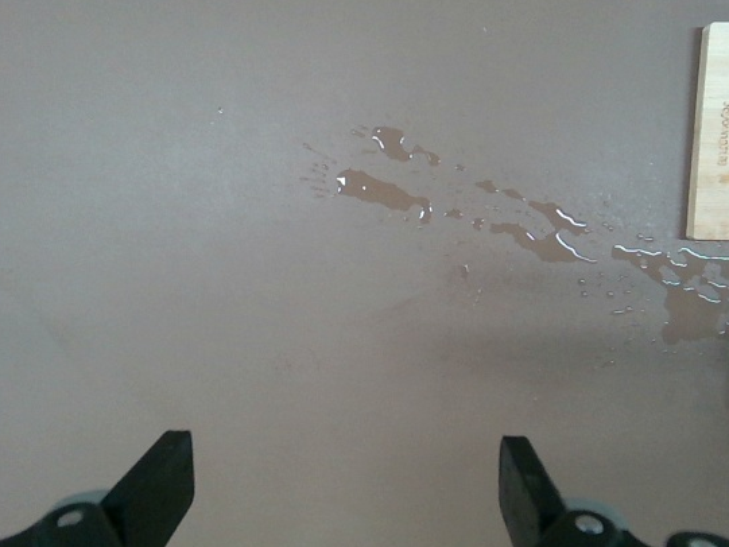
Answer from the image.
Operator: Let me know the depth of pixel x=100, y=0. Roughly is fine.
Robot: roughly 59 centimetres
Operator: How far off is pixel x=109, y=173 from whoever took this picture? Roughly is fine.
Robot: roughly 62 centimetres
Operator: Depth to pixel x=299, y=112, please. Roughly is fine.
Robot: roughly 60 centimetres
Operator: What distance separates pixel x=213, y=410 from the camera? Roughly is fine.
Robot: roughly 65 centimetres
Operator: What distance is pixel x=592, y=46 from the camera at? Roughly is fine.
Robot: roughly 58 centimetres
